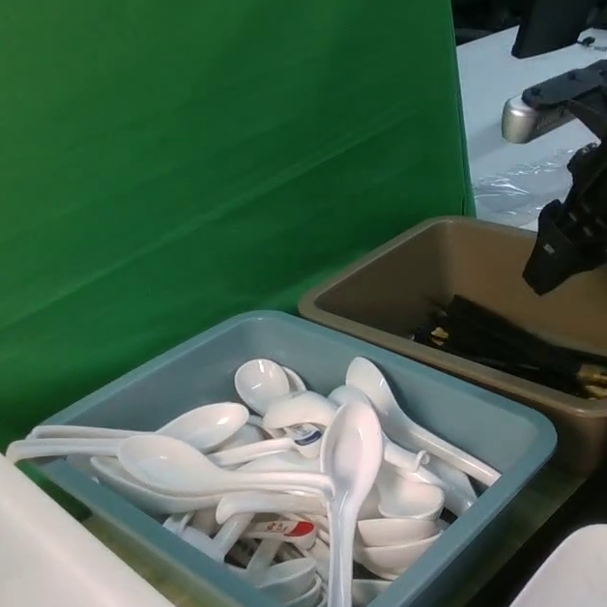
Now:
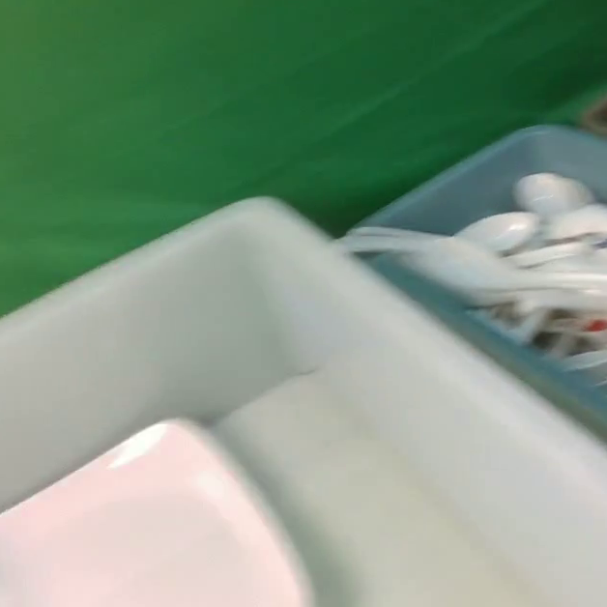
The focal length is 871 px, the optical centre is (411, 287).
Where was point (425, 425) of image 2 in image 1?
out of view
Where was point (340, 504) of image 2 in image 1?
out of view
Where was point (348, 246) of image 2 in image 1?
[25, 451]
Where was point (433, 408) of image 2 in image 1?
out of view
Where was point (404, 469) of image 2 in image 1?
out of view
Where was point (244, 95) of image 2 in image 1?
out of view
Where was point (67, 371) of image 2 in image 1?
out of view
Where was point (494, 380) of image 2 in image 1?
out of view
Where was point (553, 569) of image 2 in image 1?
out of view
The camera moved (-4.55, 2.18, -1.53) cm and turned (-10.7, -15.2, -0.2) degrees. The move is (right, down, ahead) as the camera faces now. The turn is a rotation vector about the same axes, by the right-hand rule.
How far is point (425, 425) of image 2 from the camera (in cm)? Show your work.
Same point in image 1: out of view, so can't triangulate
Estimated depth ≈ 54.9 cm
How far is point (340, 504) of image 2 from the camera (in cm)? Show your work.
Same point in image 1: out of view, so can't triangulate
Estimated depth ≈ 58.5 cm
